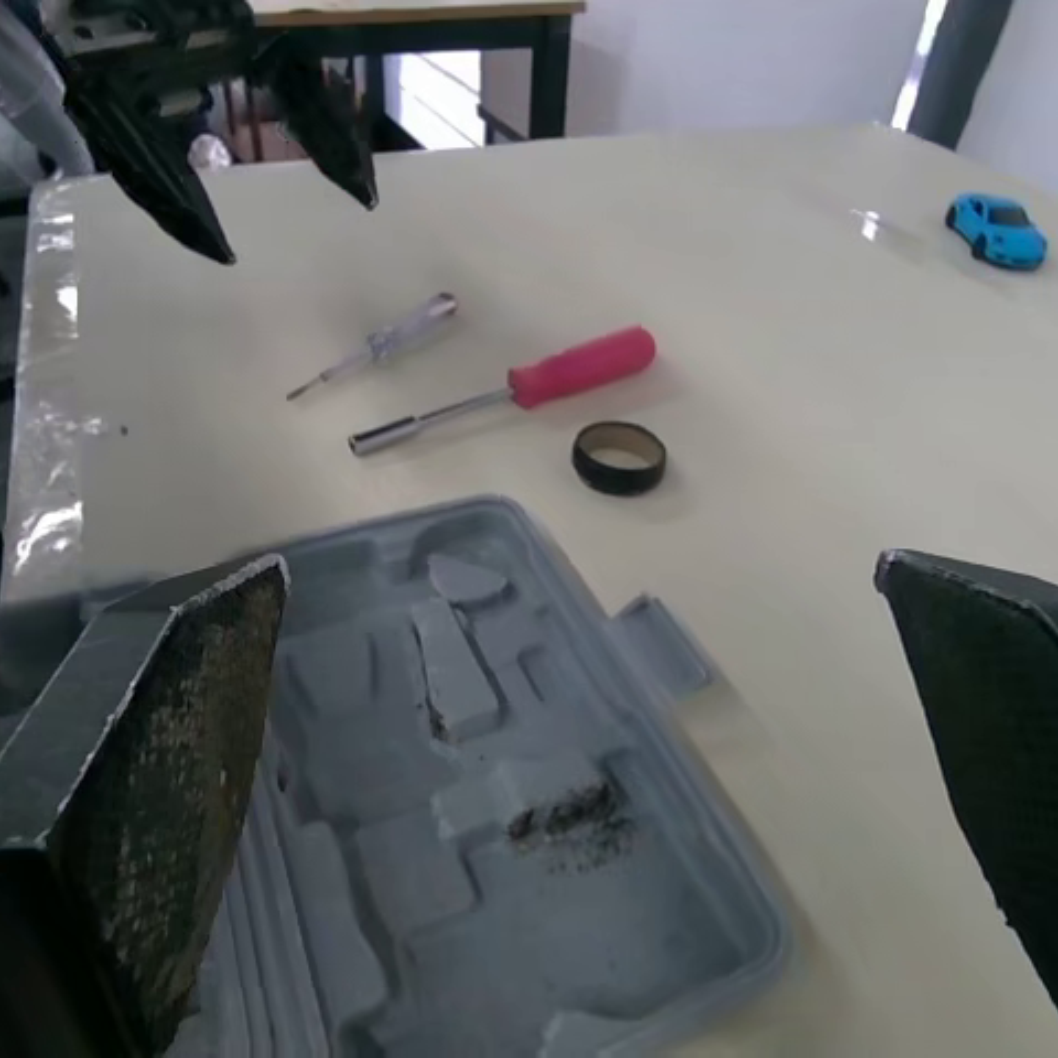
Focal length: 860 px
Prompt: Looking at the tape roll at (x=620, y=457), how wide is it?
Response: about 4cm

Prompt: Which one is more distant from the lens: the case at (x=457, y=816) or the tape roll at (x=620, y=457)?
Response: the tape roll

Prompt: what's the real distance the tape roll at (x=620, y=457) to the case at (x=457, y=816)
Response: about 20cm

